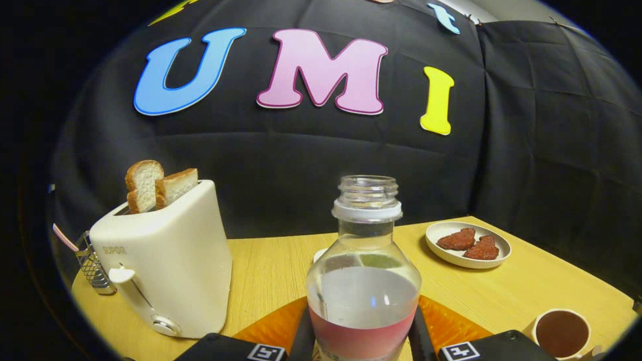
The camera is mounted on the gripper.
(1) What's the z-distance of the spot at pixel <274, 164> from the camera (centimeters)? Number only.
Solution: 52.1
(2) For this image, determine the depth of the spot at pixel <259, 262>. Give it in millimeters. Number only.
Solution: 338
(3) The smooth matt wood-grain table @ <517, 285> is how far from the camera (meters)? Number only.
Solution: 0.209
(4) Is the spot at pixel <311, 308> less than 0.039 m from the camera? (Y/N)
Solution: N
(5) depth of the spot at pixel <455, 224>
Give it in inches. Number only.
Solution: 17.8
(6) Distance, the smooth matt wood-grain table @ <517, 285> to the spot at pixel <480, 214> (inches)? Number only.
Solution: 29.4
